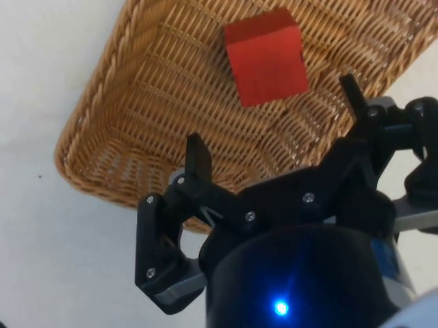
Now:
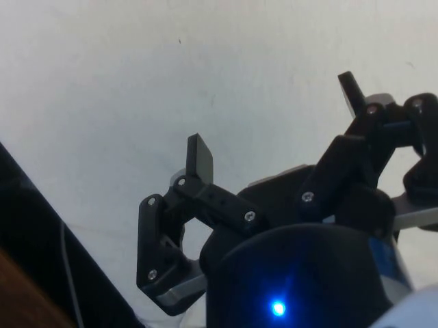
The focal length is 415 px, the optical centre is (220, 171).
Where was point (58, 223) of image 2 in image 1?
out of view
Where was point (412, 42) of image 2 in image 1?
[418, 253]
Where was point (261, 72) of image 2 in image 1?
hidden
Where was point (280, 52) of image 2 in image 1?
hidden
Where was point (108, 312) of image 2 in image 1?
out of view
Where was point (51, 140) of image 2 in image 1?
out of view
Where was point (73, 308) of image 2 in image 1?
out of view
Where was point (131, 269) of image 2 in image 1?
out of view
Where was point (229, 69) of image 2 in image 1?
hidden
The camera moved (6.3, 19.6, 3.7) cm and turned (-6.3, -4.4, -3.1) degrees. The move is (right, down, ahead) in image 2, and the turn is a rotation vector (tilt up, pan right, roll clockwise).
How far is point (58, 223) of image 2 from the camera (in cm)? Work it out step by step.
In image 1: out of view, so can't triangulate
Estimated depth ≈ 71.6 cm
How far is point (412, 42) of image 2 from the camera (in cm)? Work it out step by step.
In image 1: (418, 253)
Lens distortion: small
Without the rotation = (418, 253) rotated by (6.3, 4.4, 3.1) degrees = (451, 220)
Disparity in y = 220 - 42 = 178 px
Pixels from centre = 220 - 171 = 49 px
Depth = (focal length · move down - pixels from centre · move ahead) / disparity = (415 · 19.6 - 49 · 3.7) / 178 = (8134 - 181.3) / 178 = 7952.7 / 178 = 44.7 cm
